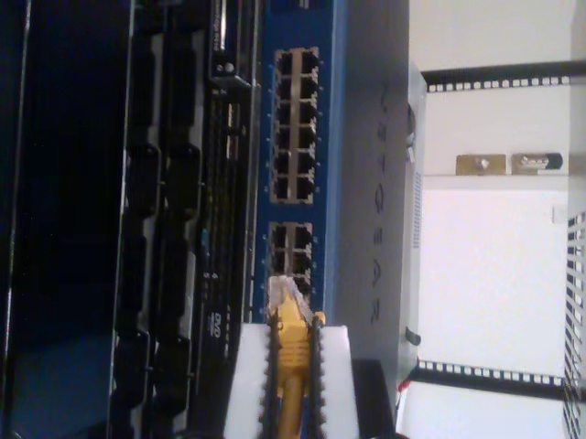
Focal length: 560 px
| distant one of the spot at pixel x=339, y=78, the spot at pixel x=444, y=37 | The spot at pixel x=444, y=37. |
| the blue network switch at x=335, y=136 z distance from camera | 316 millimetres. |
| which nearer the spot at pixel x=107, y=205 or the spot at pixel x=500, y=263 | The spot at pixel x=107, y=205. |
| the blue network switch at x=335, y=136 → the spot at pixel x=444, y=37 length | 826 millimetres. |
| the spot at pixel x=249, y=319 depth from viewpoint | 320 millimetres. |
